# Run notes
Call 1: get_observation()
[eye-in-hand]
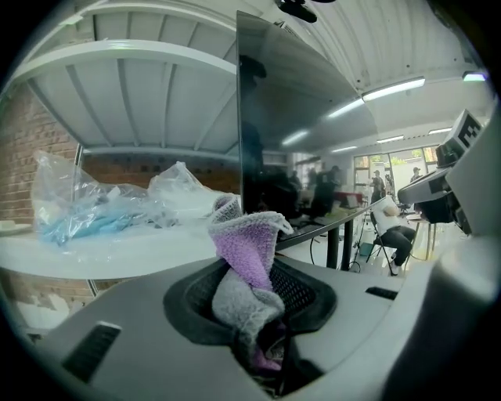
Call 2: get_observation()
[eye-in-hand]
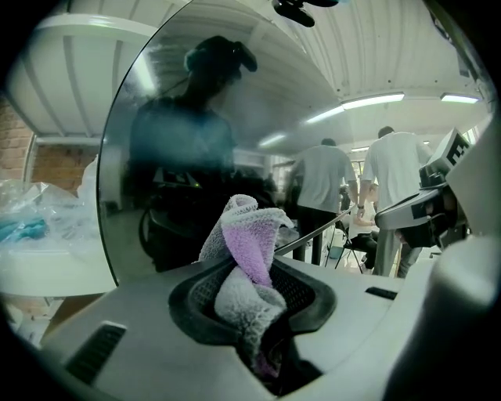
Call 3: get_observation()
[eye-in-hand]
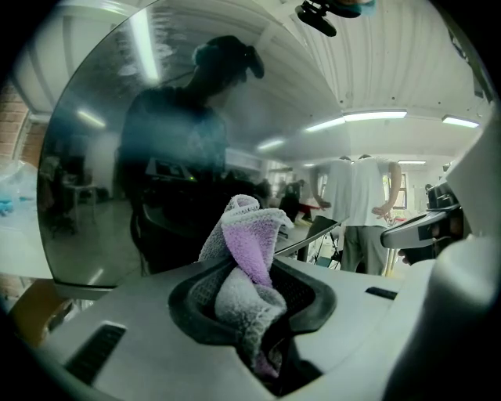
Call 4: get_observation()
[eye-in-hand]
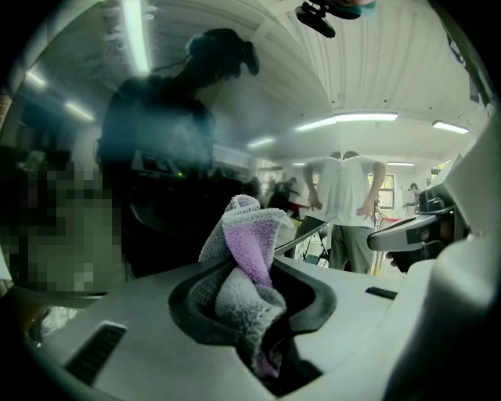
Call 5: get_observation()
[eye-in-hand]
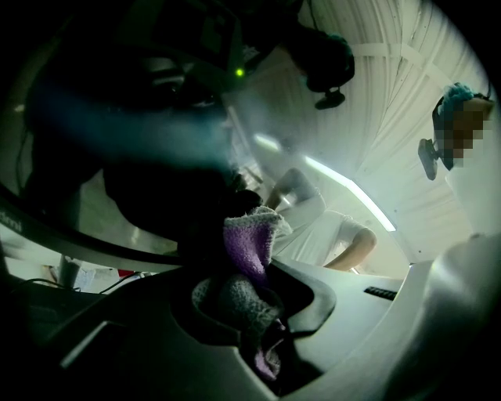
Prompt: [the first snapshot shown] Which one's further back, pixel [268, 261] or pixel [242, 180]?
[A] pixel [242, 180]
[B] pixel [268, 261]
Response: A

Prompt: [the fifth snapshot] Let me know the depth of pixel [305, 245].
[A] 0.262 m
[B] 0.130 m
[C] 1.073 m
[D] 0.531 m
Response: D

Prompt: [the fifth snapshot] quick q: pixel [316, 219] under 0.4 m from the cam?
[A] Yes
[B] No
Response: B

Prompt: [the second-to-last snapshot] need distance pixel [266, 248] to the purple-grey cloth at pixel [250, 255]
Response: 0.014 m.

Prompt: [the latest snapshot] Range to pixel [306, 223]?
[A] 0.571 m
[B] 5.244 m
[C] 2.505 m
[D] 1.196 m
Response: A

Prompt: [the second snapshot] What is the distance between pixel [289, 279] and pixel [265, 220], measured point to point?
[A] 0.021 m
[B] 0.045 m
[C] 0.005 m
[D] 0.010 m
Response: B

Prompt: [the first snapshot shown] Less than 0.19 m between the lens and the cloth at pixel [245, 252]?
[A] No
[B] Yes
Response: B

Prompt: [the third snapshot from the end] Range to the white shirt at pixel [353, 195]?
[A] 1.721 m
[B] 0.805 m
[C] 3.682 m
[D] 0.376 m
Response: B

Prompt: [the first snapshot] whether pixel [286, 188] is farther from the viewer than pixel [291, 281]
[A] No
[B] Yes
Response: B

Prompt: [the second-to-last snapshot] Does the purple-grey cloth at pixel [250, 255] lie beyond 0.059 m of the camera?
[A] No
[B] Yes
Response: B

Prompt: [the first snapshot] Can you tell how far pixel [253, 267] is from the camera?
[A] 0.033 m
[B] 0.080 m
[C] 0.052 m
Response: B

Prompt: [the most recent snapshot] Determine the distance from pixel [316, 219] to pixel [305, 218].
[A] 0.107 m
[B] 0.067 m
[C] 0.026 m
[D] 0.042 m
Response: B

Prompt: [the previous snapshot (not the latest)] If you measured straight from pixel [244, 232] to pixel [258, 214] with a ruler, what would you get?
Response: 0.016 m.

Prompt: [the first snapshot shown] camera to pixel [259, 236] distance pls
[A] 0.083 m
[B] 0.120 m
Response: A

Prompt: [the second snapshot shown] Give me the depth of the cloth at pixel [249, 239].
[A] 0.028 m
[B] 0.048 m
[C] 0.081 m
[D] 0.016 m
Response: C

